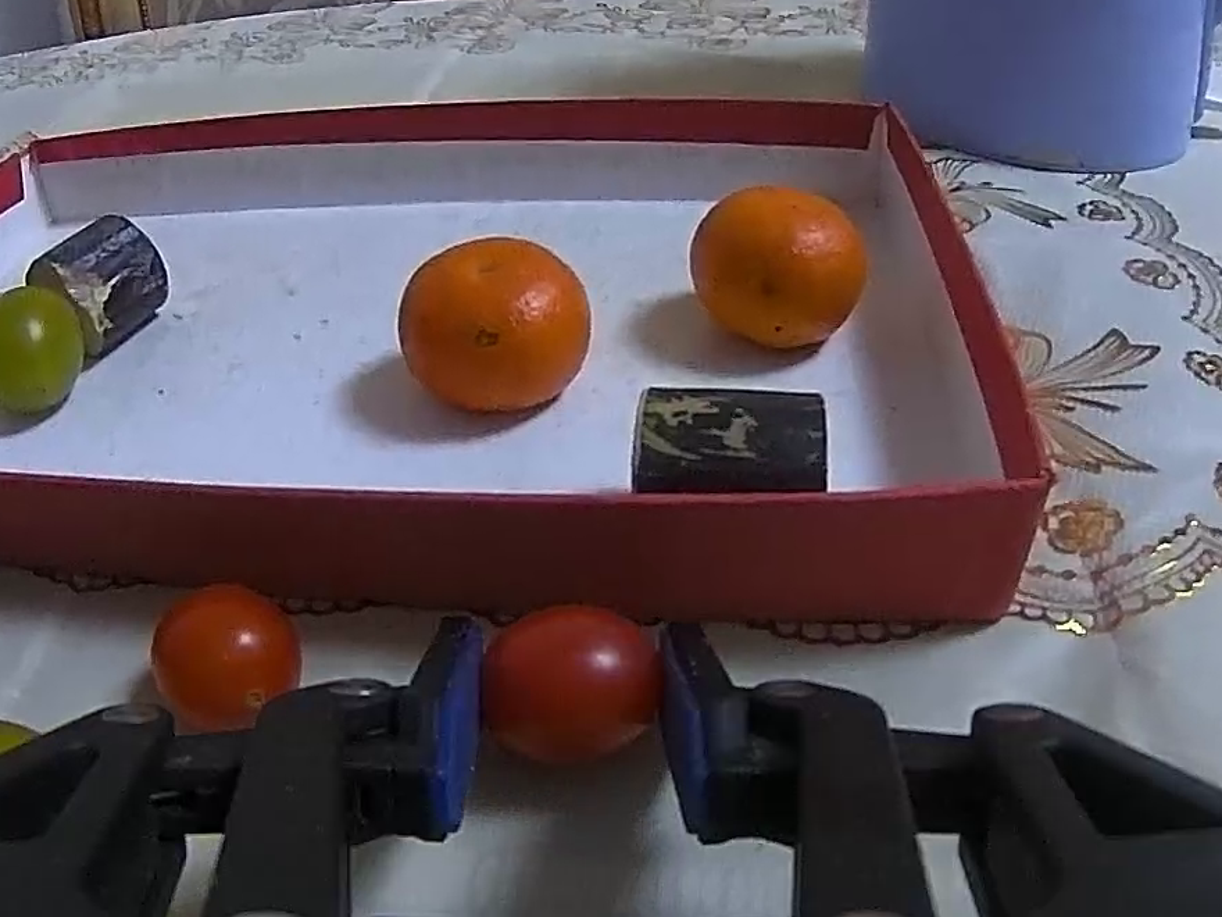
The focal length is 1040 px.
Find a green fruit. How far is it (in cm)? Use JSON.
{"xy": [22, 341], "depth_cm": 24.5}
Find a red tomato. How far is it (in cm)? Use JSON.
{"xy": [570, 678], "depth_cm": 13.2}
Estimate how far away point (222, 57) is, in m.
0.577
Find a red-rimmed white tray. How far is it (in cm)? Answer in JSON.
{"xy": [261, 441], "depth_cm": 24.3}
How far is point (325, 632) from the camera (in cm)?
18.9
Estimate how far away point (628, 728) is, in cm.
13.5
